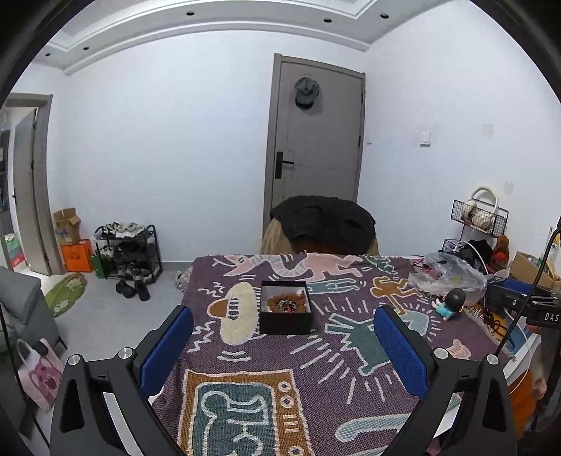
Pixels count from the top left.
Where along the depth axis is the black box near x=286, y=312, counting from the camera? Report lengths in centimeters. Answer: 39.1 centimeters
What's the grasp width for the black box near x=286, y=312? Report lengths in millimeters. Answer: 115 millimeters
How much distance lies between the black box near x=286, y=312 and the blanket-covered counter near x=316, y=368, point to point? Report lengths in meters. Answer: 0.120 meters
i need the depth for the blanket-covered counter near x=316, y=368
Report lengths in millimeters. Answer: 332 millimeters
